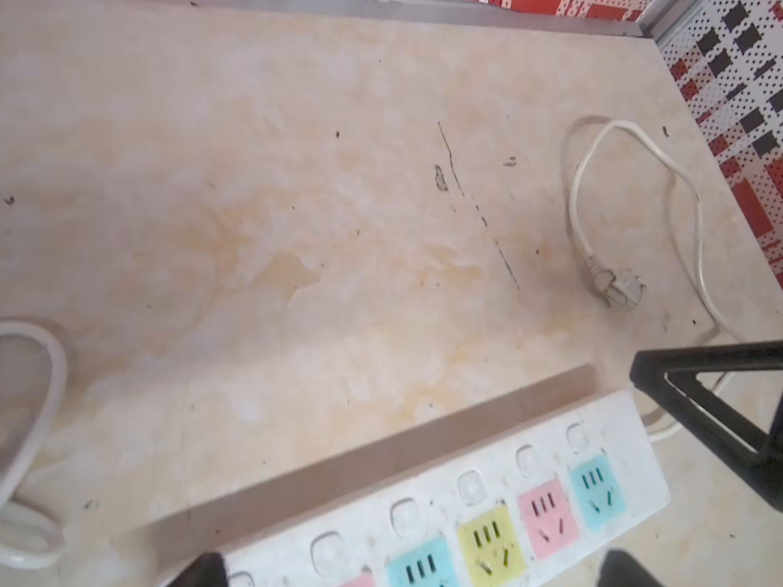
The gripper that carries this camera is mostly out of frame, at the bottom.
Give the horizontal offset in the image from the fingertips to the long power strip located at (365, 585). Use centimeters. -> left: 2.1 centimeters
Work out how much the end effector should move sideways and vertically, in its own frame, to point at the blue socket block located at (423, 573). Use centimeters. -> right: 0.7 centimeters / down: 11.8 centimeters
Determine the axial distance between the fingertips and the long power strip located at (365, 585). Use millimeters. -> 75 millimeters
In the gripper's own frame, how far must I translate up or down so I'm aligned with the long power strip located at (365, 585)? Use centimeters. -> down: 11.1 centimeters
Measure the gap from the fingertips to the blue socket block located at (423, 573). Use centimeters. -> 14.5 centimeters
